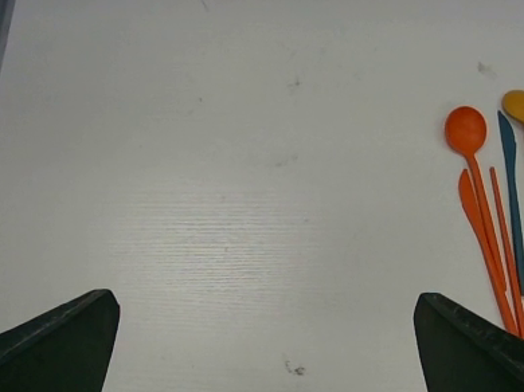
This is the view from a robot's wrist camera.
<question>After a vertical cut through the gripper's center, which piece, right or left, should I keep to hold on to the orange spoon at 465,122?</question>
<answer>Right.</answer>
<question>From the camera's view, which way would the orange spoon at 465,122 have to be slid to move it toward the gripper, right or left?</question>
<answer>Left.</answer>
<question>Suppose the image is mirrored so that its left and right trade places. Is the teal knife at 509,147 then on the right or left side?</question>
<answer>Left.</answer>
